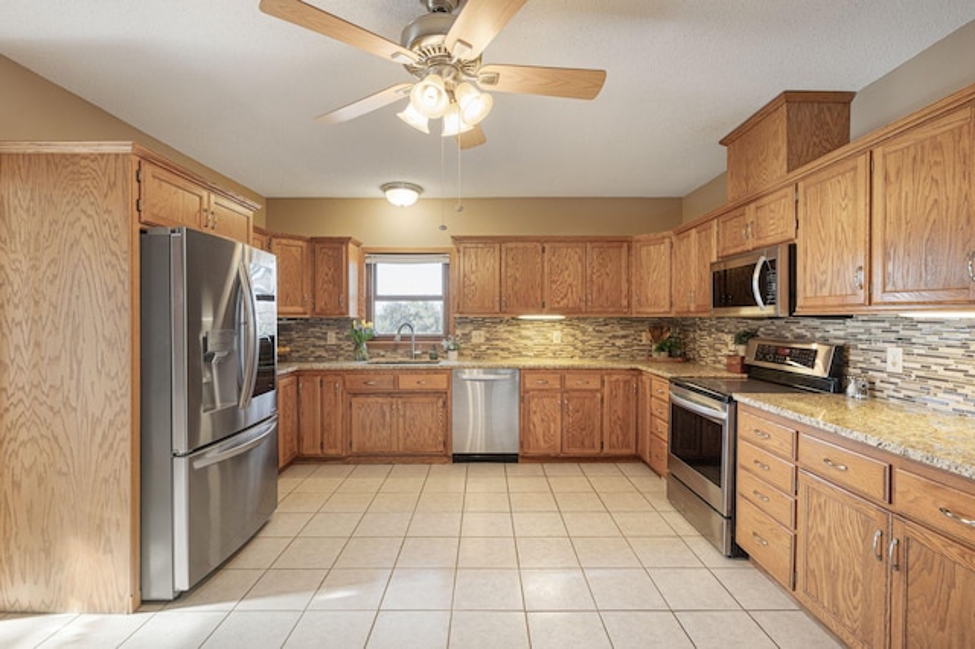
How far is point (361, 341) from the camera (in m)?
4.45
